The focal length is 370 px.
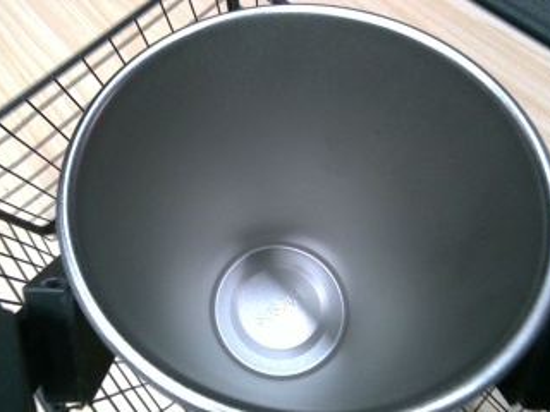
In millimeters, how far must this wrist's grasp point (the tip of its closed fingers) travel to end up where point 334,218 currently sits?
17

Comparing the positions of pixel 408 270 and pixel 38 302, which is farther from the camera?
pixel 408 270

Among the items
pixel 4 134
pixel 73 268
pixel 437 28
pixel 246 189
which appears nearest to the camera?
pixel 73 268

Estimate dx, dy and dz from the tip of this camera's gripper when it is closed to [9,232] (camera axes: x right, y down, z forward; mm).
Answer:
(-147, 8, 82)

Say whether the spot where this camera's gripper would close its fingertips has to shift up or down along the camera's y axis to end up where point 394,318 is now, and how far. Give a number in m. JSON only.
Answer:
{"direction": "down", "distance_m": 0.020}

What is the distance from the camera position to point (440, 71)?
0.069 meters

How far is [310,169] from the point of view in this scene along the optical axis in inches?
3.96

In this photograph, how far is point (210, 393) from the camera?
0.134 ft

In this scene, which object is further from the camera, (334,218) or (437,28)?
(437,28)

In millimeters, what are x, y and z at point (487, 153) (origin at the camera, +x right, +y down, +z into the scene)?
(36, -9, 66)

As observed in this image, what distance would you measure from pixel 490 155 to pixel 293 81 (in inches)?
1.63

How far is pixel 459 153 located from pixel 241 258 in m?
0.083

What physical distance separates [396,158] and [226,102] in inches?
1.58

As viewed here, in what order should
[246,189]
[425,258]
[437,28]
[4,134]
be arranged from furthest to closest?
[437,28], [4,134], [246,189], [425,258]

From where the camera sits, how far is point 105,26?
0.243 meters

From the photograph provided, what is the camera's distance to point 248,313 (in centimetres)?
12.6

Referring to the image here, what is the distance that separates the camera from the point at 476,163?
6.8 cm

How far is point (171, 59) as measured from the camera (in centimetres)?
7.0

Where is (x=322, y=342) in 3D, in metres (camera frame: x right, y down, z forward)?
(0.015, 0.043, 0.118)

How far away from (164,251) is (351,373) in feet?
0.172

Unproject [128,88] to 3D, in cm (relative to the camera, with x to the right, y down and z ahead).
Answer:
(-2.7, -2.1, 6.6)

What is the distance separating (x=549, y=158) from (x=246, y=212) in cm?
7.7

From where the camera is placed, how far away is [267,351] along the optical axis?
0.384 feet

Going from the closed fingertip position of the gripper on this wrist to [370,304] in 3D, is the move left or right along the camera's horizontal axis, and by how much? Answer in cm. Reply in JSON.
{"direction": "right", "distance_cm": 2.5}

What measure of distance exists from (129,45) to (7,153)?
0.332 ft

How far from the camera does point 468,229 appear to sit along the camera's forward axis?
7.1 cm

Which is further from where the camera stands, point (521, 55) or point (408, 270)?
point (521, 55)
